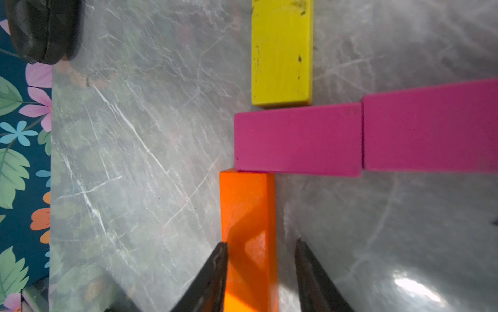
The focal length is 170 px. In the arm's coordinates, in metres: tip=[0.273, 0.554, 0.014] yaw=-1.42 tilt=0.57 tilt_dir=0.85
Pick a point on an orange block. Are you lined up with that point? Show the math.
Orange block: pixel (248, 210)
Spot straight below the gripper: (255, 252)
Error right in the picture ≈ 0.002 m
Error up in the picture ≈ 0.026 m
Picture right, in the arm's axes = (cos(yaw), sin(yaw)) = (cos(-1.42), sin(-1.42)) = (0.150, -0.989)
Picture up, in the arm's axes = (-sin(yaw), cos(yaw)) = (0.989, 0.150)
Move = error right × picture right + error up × picture up = 0.002 × (0.150, -0.989) + 0.026 × (0.989, 0.150) = (0.026, 0.002) m
Goal = tip + move = (0.273, 0.554) + (0.026, 0.002) = (0.299, 0.556) m
Length of the move = √(0.026² + 0.002²) = 0.026 m
Lined up (within 0.02 m)? 0.026 ≥ 0.02, so no
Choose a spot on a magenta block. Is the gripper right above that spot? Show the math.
Magenta block: pixel (298, 140)
Spot straight below the gripper: (255, 252)
Error right in the picture ≈ 0.024 m
Error up in the picture ≈ 0.056 m
Picture right, in the arm's axes = (cos(yaw), sin(yaw)) = (cos(-1.42), sin(-1.42)) = (0.150, -0.989)
Picture up, in the arm's axes = (-sin(yaw), cos(yaw)) = (0.989, 0.150)
Move = error right × picture right + error up × picture up = 0.024 × (0.150, -0.989) + 0.056 × (0.989, 0.150) = (0.059, -0.015) m
Goal = tip + move = (0.273, 0.554) + (0.059, -0.015) = (0.332, 0.539) m
Length of the move = √(0.059² + (-0.015)²) = 0.061 m
Lined up (within 0.02 m)? 0.061 ≥ 0.02, so no
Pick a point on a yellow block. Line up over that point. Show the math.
Yellow block: pixel (281, 54)
Spot straight below the gripper: (255, 252)
Error right in the picture ≈ 0.016 m
Error up in the picture ≈ 0.090 m
Picture right, in the arm's axes = (cos(yaw), sin(yaw)) = (cos(-1.42), sin(-1.42)) = (0.150, -0.989)
Picture up, in the arm's axes = (-sin(yaw), cos(yaw)) = (0.989, 0.150)
Move = error right × picture right + error up × picture up = 0.016 × (0.150, -0.989) + 0.090 × (0.989, 0.150) = (0.091, -0.002) m
Goal = tip + move = (0.273, 0.554) + (0.091, -0.002) = (0.364, 0.552) m
Length of the move = √(0.091² + (-0.002)²) = 0.091 m
Already lined up (within 0.02 m)? 0.091 ≥ 0.02, so no
